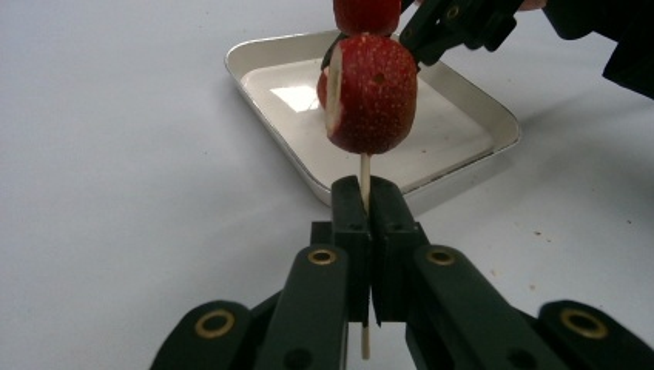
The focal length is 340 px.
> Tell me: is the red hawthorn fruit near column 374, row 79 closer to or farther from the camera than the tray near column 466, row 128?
Closer
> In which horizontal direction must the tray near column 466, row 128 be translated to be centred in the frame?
Left
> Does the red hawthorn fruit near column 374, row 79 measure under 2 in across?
Yes
